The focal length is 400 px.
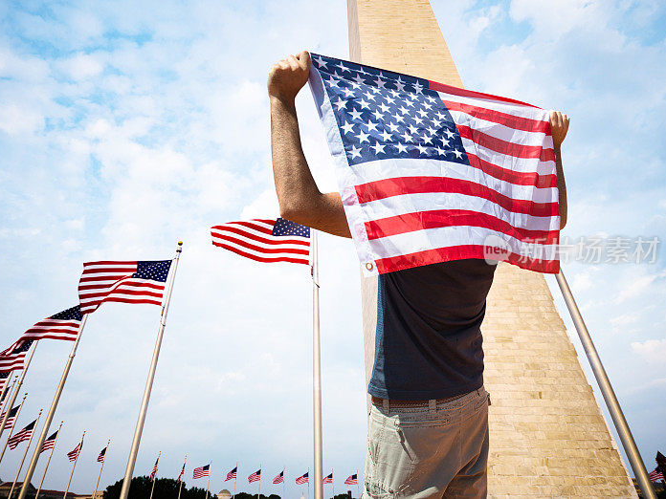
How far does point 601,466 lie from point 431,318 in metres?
8.31

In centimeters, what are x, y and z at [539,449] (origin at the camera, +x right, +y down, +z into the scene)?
(369, 360, 738)

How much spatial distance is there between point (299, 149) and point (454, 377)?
36.5 inches

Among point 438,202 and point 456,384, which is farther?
point 438,202

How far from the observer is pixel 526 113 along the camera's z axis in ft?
8.05

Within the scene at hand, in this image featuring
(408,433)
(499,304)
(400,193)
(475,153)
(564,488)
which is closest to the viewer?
(408,433)

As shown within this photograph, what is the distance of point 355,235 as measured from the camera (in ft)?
4.81

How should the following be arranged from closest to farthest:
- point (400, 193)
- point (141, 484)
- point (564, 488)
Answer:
point (400, 193) → point (564, 488) → point (141, 484)

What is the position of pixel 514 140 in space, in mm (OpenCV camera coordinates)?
(1013, -615, 2295)

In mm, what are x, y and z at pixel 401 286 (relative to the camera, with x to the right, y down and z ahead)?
(235, 127, 1400)

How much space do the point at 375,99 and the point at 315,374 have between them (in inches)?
204

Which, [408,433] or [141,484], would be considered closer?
[408,433]

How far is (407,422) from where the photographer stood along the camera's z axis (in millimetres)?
1282

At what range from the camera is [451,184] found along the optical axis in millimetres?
1818

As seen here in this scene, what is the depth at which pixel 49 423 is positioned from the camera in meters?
9.91

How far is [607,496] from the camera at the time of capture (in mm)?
7062

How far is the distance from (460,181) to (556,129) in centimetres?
92

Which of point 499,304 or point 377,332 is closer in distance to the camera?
point 377,332

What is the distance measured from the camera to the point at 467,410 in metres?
1.37

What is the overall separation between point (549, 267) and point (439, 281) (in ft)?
2.74

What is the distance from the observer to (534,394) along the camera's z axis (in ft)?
26.2

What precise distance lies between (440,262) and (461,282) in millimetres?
100

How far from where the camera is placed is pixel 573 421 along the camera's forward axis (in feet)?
25.6
